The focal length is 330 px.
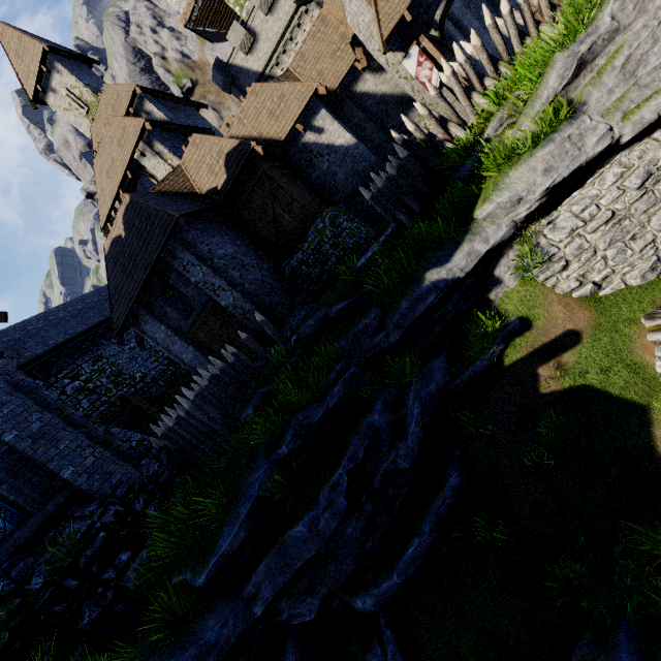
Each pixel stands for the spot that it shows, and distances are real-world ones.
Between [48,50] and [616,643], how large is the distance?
36045 millimetres

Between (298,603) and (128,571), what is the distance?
373 cm

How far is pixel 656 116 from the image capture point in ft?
21.8

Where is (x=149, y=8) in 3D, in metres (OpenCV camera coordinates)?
(-42.26, -75.02, 77.06)

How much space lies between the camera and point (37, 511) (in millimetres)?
7266

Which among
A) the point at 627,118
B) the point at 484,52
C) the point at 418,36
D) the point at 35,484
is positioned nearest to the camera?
the point at 627,118

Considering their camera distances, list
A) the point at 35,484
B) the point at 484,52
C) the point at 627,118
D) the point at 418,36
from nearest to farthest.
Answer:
the point at 627,118 → the point at 35,484 → the point at 484,52 → the point at 418,36

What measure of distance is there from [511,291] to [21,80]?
33.9 m

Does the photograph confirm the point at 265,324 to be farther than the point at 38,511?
Yes

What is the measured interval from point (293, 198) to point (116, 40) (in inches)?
3882

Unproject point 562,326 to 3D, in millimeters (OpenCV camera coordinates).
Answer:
(5739, -89, 8180)

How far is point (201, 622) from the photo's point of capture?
5.89m

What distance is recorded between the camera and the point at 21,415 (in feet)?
26.2

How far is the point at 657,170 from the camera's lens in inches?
277

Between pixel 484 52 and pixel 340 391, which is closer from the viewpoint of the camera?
pixel 340 391

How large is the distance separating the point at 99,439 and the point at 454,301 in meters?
10.1

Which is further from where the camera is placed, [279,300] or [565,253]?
[279,300]

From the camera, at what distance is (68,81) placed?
22.2m

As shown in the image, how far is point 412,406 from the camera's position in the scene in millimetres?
7570

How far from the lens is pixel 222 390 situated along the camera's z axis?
10133 mm

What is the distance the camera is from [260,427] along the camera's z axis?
7.09 meters

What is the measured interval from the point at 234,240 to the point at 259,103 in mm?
7446

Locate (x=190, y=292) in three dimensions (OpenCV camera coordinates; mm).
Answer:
(-5842, -1574, 13797)
